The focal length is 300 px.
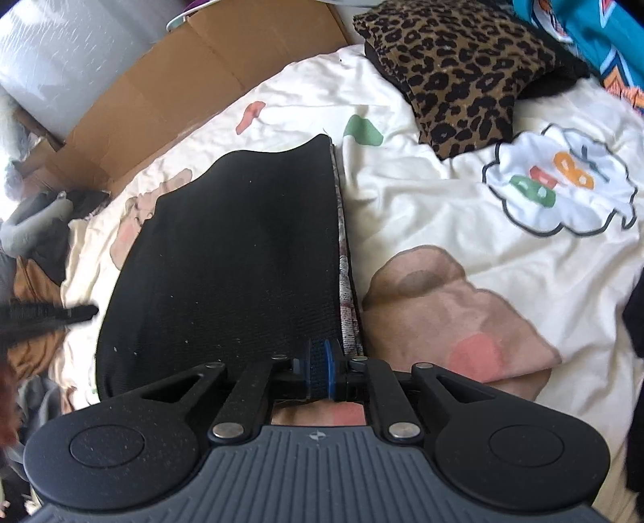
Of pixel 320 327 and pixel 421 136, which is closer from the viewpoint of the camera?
pixel 320 327

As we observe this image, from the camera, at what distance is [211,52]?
0.43m

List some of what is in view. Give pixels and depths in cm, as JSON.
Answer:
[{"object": "leopard-print cloth", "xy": [455, 73], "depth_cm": 23.7}, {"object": "black garment", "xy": [242, 258], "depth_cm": 25.2}]

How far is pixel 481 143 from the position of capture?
0.23 m

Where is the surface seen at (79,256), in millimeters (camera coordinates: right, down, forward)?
(-545, -37, 528)

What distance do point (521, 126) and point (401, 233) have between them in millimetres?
178

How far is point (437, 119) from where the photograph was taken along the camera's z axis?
0.843 feet

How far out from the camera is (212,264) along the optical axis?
0.27 metres

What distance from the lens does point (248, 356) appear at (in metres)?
0.21

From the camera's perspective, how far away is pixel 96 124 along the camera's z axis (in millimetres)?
539

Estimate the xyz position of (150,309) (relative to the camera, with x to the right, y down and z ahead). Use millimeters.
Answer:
(-180, 39, 286)

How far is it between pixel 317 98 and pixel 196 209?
0.23 meters

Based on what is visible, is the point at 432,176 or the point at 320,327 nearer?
the point at 320,327

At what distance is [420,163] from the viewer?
0.26 m

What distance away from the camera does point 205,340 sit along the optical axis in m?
0.24

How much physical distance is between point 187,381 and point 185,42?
617mm

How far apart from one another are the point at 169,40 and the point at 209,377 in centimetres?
63.1
